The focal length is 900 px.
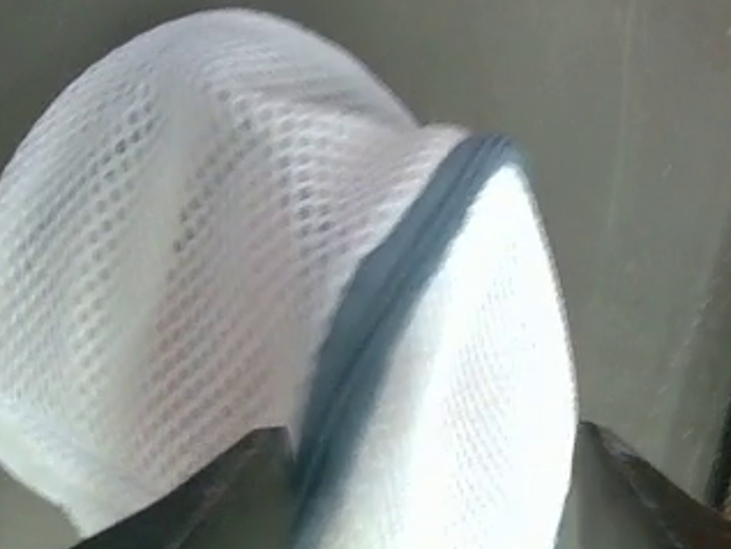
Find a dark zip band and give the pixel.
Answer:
(393, 298)

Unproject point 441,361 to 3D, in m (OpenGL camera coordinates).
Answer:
(0.016, -0.018, -0.181)

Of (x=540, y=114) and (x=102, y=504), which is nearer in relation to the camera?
(x=102, y=504)

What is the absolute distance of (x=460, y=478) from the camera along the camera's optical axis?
193 millimetres

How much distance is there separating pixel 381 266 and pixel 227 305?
0.115 feet

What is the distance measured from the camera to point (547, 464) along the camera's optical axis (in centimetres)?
21.5

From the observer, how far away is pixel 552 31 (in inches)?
14.27

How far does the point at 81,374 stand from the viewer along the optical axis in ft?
0.68

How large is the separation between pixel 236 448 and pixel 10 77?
167mm

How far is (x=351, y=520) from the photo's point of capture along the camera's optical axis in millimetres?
170

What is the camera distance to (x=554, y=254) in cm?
38.3

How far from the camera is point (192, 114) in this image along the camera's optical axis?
0.673ft

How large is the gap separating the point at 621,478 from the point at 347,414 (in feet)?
0.22

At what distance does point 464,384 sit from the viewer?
193 mm

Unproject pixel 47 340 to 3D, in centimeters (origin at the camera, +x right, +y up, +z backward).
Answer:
(-7.3, -1.5, -21.1)

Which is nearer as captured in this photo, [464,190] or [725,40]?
[464,190]

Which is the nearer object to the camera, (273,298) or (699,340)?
(273,298)

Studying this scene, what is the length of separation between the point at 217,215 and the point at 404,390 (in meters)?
0.06
